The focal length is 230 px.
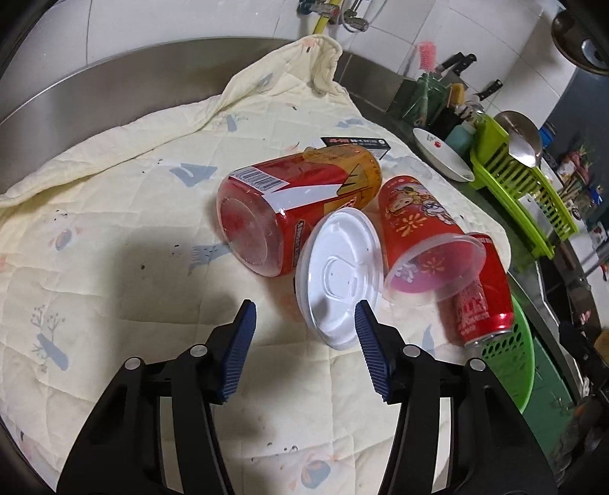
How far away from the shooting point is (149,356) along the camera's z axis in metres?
0.11

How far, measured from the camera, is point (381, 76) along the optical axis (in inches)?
19.41

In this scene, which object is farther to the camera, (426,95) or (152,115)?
(426,95)

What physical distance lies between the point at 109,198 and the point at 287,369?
0.21 meters

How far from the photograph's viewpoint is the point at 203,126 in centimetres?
25.8

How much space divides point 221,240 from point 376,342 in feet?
0.46

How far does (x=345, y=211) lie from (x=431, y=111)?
0.66 m

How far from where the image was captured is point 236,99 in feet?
0.97

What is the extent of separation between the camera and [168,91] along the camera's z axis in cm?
22.5

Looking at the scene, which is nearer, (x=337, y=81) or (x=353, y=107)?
(x=353, y=107)

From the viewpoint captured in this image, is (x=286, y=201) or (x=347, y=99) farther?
(x=347, y=99)

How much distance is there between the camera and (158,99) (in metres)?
0.22

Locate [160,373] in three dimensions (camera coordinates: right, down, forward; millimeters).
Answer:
(-52, 46, 63)

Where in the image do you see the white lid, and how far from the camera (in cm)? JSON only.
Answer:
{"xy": [340, 277], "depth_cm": 15.8}

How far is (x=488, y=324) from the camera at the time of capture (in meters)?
0.15

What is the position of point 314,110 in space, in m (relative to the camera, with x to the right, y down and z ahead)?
(0.015, -0.248, 0.378)

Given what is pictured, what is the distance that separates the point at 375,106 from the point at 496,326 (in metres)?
0.62

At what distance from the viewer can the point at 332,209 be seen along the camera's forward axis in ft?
0.50
